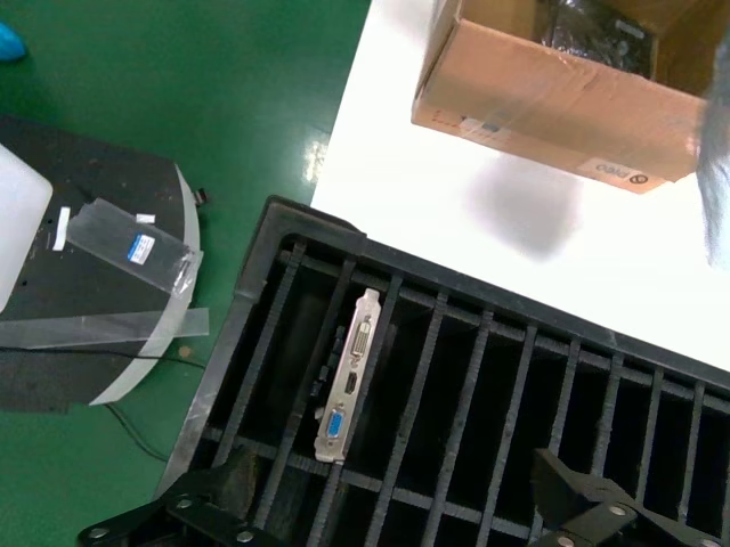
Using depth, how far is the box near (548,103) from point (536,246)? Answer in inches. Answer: 6.4 in.
